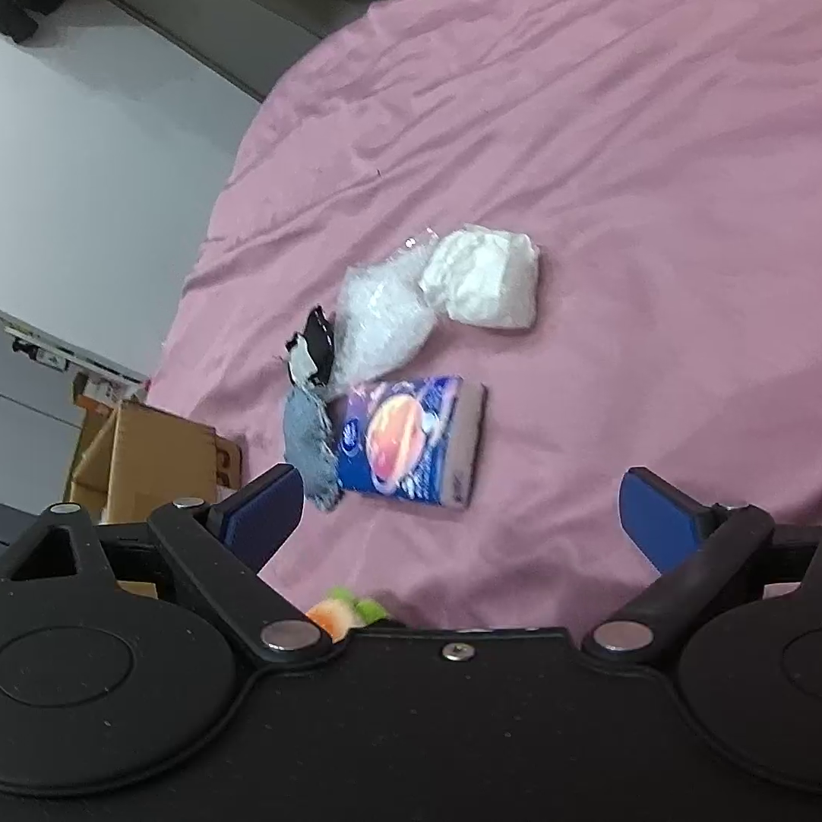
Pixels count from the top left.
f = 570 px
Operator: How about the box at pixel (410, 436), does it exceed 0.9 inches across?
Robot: Yep
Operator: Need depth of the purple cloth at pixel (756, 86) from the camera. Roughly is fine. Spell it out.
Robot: Eight inches
